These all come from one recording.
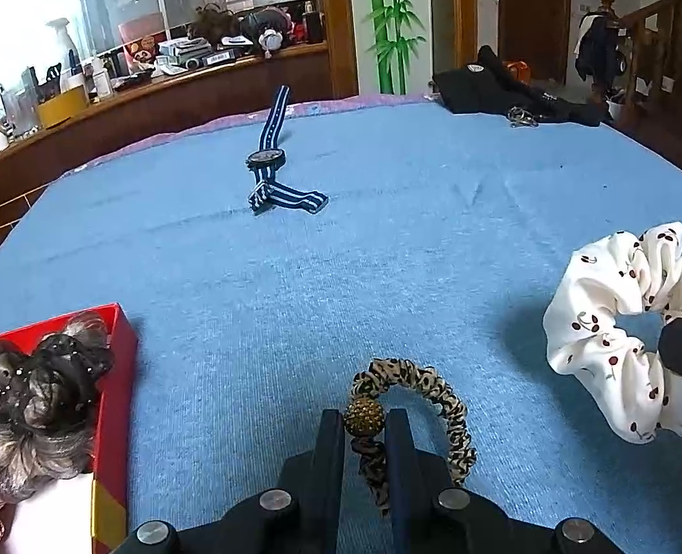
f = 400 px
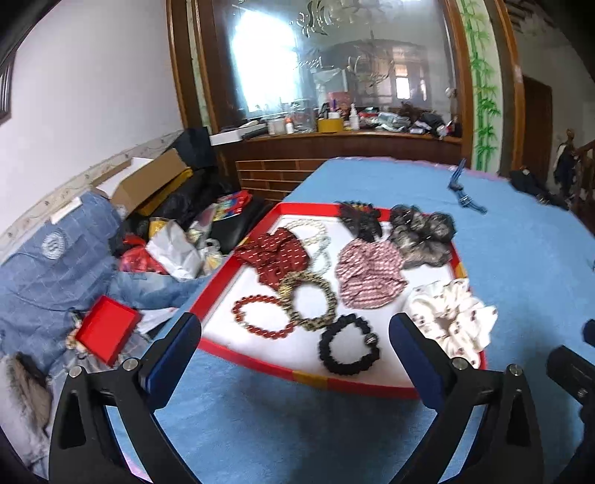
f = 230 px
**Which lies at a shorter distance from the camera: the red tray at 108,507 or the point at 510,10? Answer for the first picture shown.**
the red tray at 108,507

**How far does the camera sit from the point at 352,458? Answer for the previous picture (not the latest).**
156 mm

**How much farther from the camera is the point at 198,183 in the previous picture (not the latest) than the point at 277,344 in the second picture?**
211 mm

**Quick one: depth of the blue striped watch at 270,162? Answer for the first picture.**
399 mm

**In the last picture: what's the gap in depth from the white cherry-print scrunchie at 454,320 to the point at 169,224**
618 mm

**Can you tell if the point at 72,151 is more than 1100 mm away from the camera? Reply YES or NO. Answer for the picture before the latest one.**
NO

